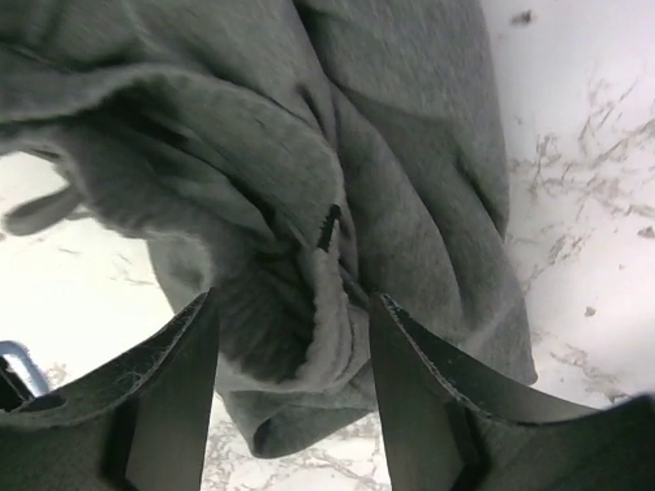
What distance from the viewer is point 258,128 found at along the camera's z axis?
18.2cm

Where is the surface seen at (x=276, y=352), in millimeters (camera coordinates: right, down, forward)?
(-19, 39, 185)

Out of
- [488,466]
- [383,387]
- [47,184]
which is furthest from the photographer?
[47,184]

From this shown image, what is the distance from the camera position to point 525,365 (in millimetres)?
249

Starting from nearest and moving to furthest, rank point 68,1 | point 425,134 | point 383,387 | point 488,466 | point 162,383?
point 488,466, point 162,383, point 383,387, point 68,1, point 425,134

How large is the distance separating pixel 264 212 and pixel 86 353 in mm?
165

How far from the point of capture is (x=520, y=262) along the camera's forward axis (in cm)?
26.3

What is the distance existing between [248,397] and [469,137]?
158 millimetres

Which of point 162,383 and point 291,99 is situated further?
point 291,99

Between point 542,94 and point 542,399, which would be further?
point 542,94

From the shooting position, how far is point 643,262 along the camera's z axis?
0.26 m

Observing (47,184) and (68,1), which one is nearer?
(68,1)

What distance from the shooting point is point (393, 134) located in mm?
208

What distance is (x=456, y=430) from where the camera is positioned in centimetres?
6.7

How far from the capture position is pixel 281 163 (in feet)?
0.62

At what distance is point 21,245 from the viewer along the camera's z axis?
27.3cm

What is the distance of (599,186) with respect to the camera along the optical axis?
25.0 centimetres

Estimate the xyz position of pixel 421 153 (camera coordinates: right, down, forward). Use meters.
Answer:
(0.039, -0.039, 0.214)

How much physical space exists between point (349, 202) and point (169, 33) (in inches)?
3.67

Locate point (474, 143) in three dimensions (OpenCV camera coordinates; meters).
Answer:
(0.059, -0.041, 0.207)

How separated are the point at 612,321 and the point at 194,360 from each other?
241mm

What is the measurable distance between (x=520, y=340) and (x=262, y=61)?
17.0 cm

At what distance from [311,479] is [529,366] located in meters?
0.15
